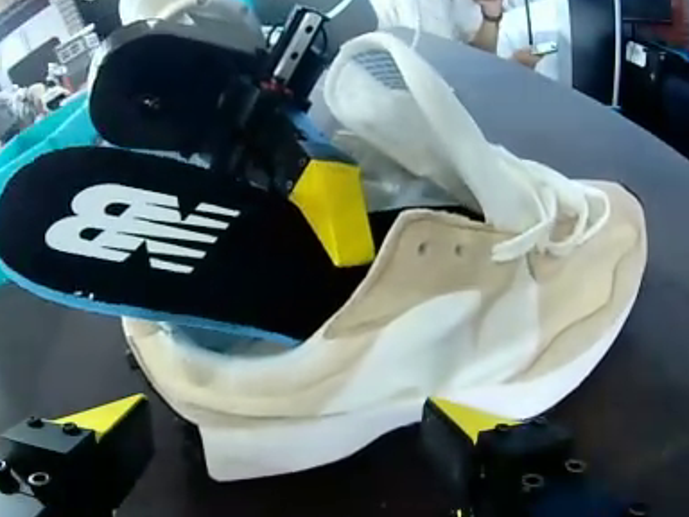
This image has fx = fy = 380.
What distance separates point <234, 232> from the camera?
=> 11.9 cm.
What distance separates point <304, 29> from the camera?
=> 15.1 cm.
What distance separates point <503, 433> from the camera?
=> 7.9 cm.
